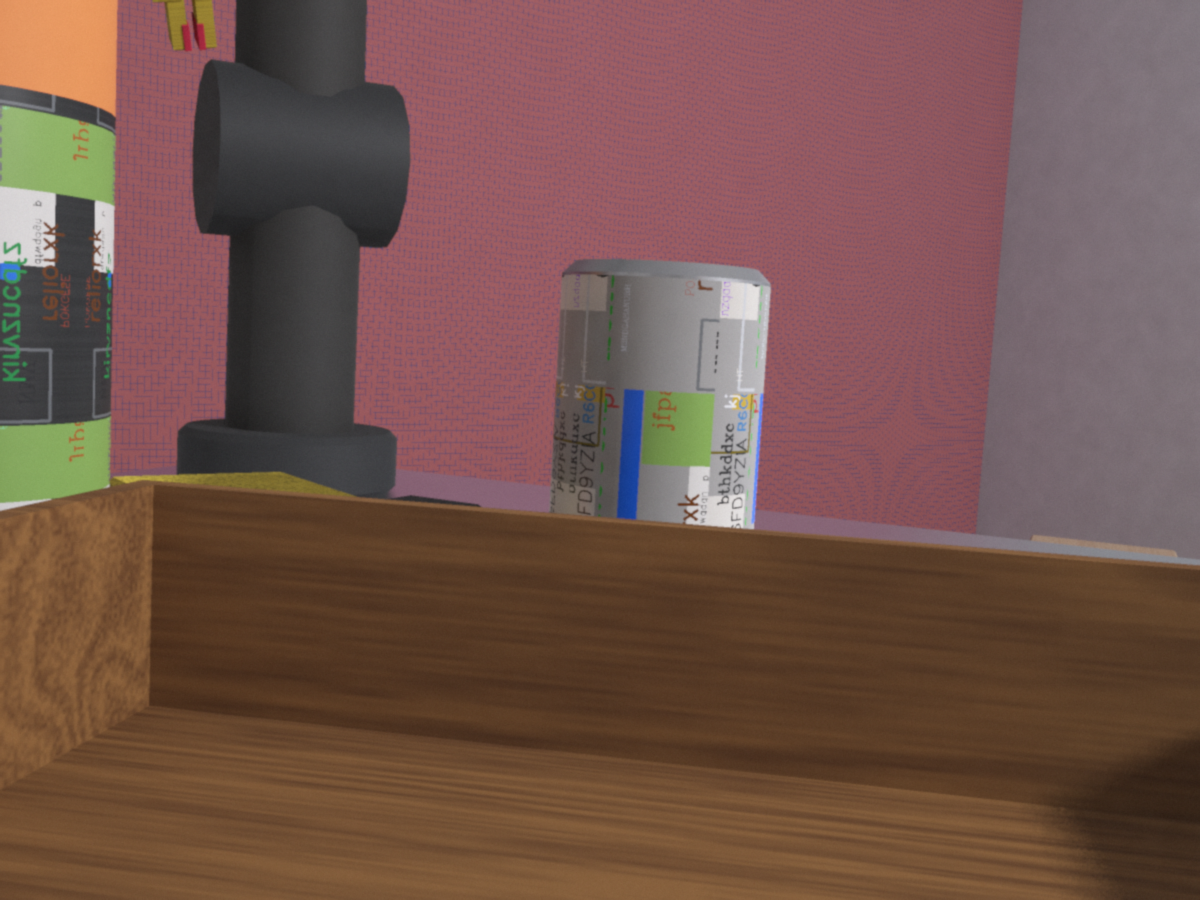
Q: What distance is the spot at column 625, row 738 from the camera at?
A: 0.28 m
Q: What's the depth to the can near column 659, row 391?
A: 0.36 m
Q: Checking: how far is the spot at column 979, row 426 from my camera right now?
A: 4.15 m
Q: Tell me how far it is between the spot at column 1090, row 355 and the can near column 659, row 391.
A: 3.79 m
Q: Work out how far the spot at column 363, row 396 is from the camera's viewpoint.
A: 2.95 m
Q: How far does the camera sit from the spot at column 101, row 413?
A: 0.36 m
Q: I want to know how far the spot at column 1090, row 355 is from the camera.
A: 3.82 m
